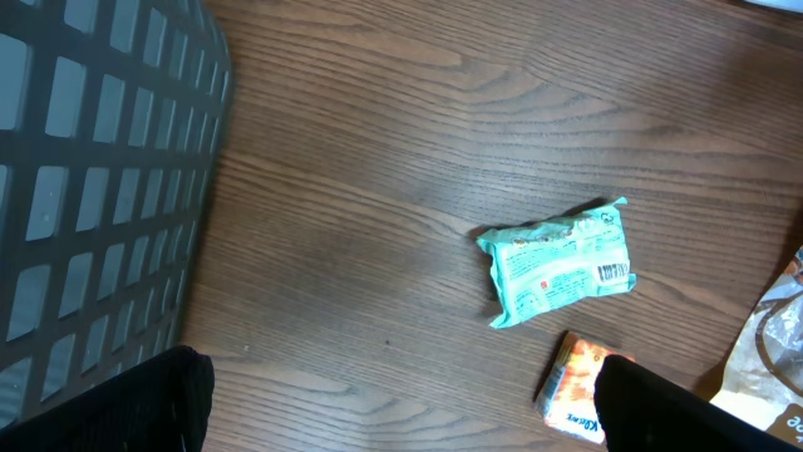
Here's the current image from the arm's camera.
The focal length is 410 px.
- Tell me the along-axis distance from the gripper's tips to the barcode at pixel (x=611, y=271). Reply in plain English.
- Ignoring sideways offset, the barcode at pixel (x=611, y=271) is ahead of the fingertips along the gripper's pointing direction by 20.0 cm.
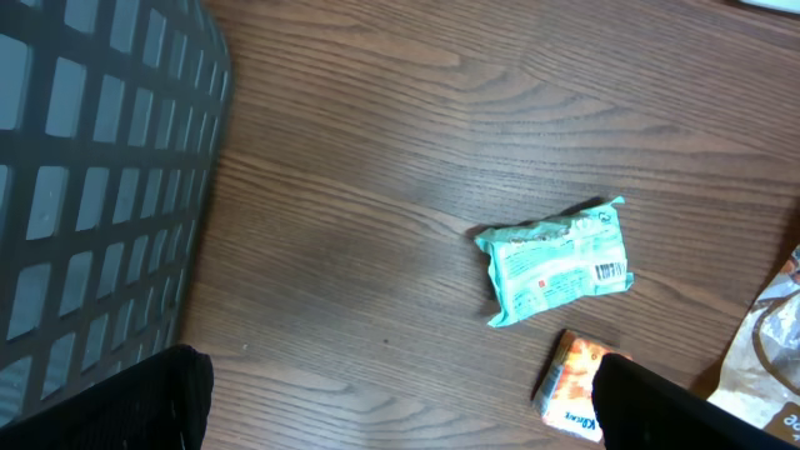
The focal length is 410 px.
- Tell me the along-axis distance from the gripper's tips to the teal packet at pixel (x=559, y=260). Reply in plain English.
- Ignoring sideways offset, the teal packet at pixel (x=559, y=260) is ahead of the fingertips along the gripper's pointing direction by 19.8 cm.
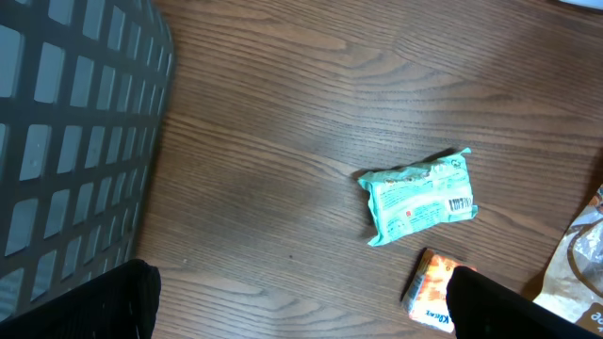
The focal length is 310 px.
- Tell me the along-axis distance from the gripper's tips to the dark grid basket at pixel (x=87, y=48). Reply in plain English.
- Ignoring sideways offset, the dark grid basket at pixel (x=87, y=48) is ahead of the fingertips along the gripper's pointing direction by 9.7 cm.
